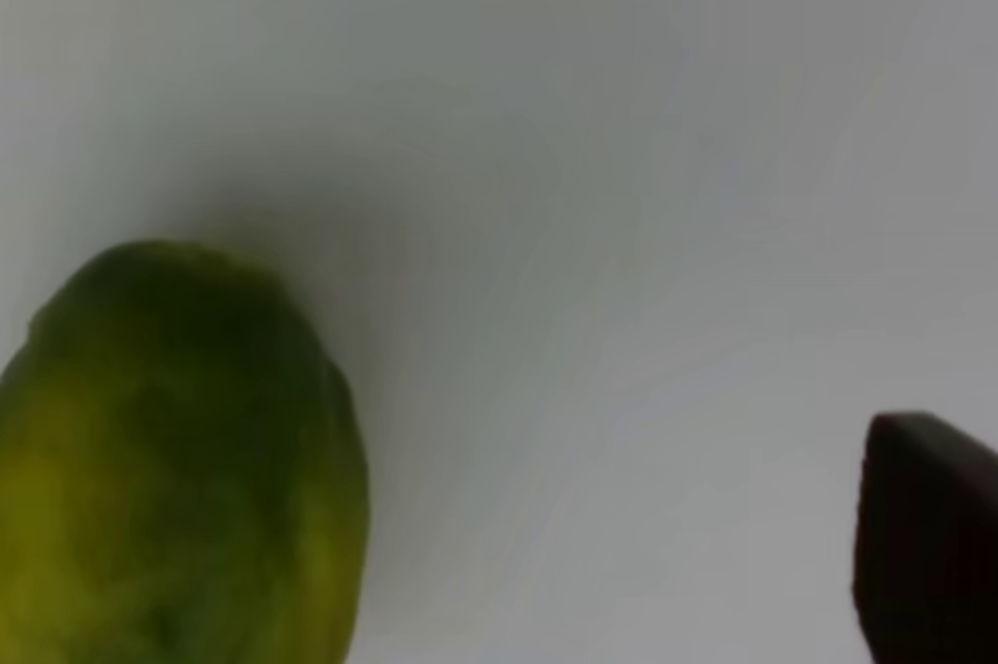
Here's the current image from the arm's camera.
In order to align with the green fruit at x=155, y=502, should the arm translate left or right? Format: JSON Answer: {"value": "left"}
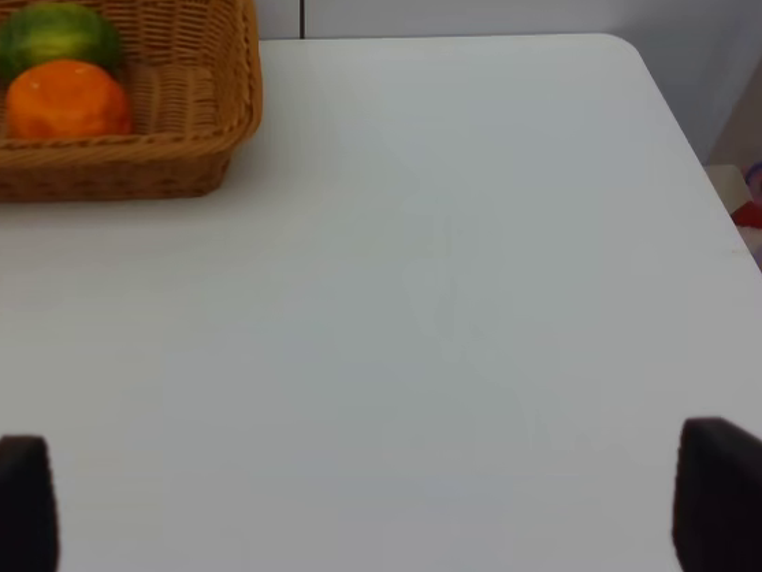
In order to align with the orange at x=62, y=96, should the arm translate left or right? Format: JSON Answer: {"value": "left"}
